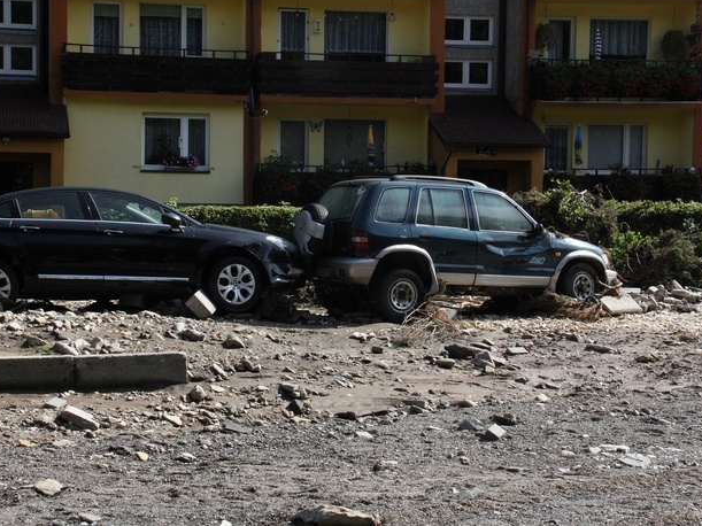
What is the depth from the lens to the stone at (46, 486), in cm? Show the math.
Edges: (32, 486), (63, 489)
Actual size parallel to the image plane ≈ 17.8 cm
Size in pixels = sqrt((63 - 32)^2 + (489 - 486)^2) = 31 px
Focal length ≈ 1060 px
Depth = focal length * actual size / size in pixels = 1060 * 17.8 / 31 = 608.6 cm
